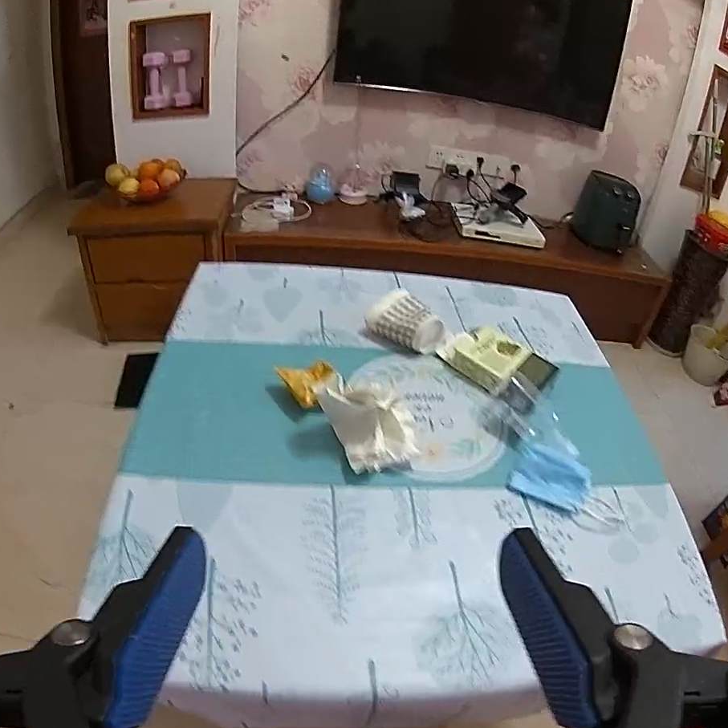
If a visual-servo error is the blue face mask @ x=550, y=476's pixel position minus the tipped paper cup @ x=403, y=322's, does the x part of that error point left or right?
Right.
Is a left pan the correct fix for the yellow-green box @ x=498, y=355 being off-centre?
No.
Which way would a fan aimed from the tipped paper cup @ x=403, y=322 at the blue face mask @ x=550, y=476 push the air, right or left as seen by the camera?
Right.
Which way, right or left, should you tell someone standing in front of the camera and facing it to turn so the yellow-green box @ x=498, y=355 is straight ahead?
Left.
